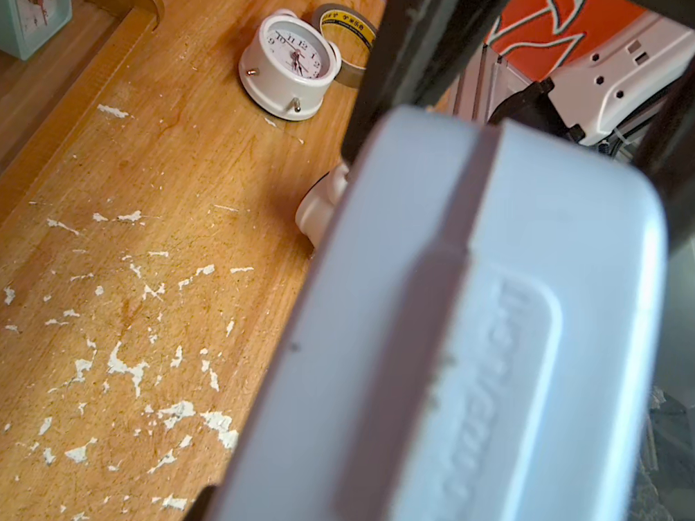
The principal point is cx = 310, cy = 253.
Q: Determine the vector, in centimetres, from the camera's origin to the white round clock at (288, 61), with components along x right, y down, z forward.
A: (-3.0, -15.9, 42.9)
Q: Measured from the camera, what are the coordinates of the tape roll along x right, y down, z forward? Please use centimetres.
A: (1.6, -24.9, 53.9)
